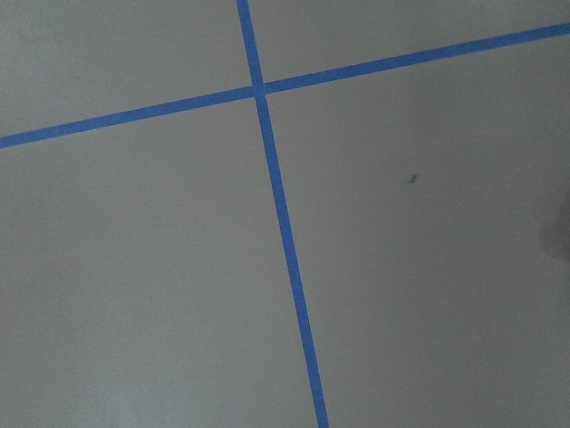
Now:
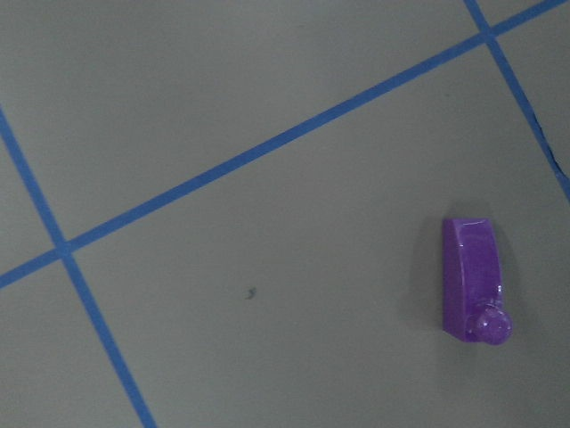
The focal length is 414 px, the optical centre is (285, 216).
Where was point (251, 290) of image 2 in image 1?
[414, 175]
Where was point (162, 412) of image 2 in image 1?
[302, 258]
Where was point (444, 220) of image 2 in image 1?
out of view
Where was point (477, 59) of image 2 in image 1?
out of view
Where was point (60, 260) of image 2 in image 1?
[253, 98]
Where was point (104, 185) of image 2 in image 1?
[311, 41]
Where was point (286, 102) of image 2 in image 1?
[499, 11]
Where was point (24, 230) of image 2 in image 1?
[229, 62]
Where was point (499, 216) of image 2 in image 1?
out of view
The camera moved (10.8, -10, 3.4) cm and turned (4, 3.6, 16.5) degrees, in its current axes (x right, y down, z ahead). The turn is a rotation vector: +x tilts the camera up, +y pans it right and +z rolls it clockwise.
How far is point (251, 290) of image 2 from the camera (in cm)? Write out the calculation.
In image 1: (414, 175)
Lens distortion: small
With the camera's turn undone = (414, 175) rotated by (-4, -3.6, -16.5) degrees = (373, 174)
Disparity in x = 373 - 251 = 122 px
Pixels from centre = 373 - 285 = 88 px
Depth = (focal length * move right - pixels from centre * move ahead) / disparity = (414 * 10.8 - 88 * 3.4) / 122 = (4471.2 - 299.2) / 122 = 4172 / 122 = 34.2 cm
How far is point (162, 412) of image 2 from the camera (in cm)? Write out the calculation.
In image 1: (302, 258)
Lens distortion: small
With the camera's turn undone = (302, 258) rotated by (-4, -3.6, -16.5) degrees = (292, 284)
Disparity in x = 292 - 162 = 130 px
Pixels from centre = 292 - 285 = 7 px
Depth = (focal length * move right - pixels from centre * move ahead) / disparity = (414 * 10.8 - 7 * 3.4) / 130 = (4471.2 - 23.8) / 130 = 4447.4 / 130 = 34.2 cm
